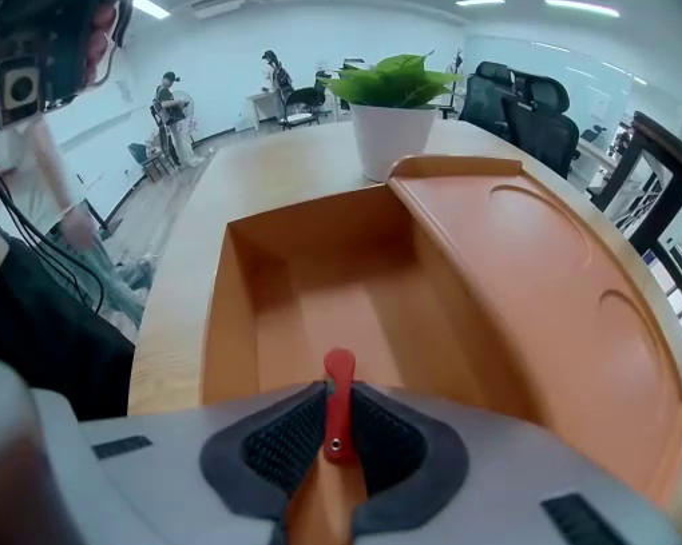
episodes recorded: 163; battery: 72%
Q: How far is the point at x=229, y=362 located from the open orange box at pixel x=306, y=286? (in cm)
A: approximately 8.4 cm
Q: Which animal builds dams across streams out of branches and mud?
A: Beavers build dams from branches and mud.
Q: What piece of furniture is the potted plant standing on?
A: A light wooden table.
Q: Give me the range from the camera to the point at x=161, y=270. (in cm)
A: approximately 19.4 cm
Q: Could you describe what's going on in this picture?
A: A gripper holds a small red object over an open orange container on a light wooden table, with a potted plant just behind. The room looks like a bright office or lab with white walls, ceiling lights and black chairs. A couple of people wearing dark caps are in the background.
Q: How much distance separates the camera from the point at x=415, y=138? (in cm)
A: approximately 21.2 cm
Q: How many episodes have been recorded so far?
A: 163 episodes.
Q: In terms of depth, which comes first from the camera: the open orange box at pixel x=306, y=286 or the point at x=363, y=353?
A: the point at x=363, y=353
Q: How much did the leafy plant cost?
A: The photo can't tell me that.
